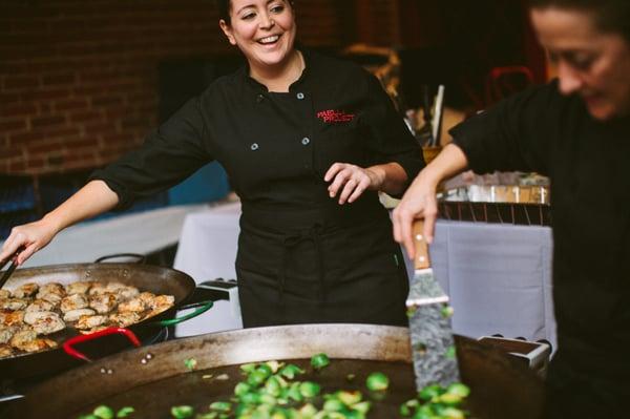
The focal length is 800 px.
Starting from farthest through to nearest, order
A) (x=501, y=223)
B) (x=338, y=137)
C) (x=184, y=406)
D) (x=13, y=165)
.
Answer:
1. (x=13, y=165)
2. (x=501, y=223)
3. (x=338, y=137)
4. (x=184, y=406)

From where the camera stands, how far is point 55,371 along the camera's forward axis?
1.98 metres

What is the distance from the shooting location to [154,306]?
8.51 feet

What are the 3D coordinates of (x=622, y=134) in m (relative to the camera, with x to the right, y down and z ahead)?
(0.57, -0.14, 1.48)

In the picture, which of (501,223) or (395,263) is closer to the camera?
(395,263)

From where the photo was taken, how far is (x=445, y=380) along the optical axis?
1.73m

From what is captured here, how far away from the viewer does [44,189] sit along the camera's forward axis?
5.02 m

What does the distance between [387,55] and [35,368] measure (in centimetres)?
444

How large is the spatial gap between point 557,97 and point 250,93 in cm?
117

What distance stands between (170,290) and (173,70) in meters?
3.01

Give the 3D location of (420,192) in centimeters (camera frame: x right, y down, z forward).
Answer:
(23, -4, 173)

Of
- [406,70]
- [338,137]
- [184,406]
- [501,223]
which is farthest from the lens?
[406,70]

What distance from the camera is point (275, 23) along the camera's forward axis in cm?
238

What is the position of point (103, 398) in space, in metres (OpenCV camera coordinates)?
(-0.50, 0.44, 1.88)

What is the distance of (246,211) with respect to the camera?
104 inches

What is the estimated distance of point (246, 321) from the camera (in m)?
2.72

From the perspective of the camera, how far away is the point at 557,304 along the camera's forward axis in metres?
1.61

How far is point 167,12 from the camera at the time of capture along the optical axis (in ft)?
18.7

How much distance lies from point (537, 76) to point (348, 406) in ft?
21.6

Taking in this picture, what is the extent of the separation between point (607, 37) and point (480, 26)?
719 cm

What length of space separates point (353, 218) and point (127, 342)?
2.62 feet

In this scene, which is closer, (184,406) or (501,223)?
(184,406)
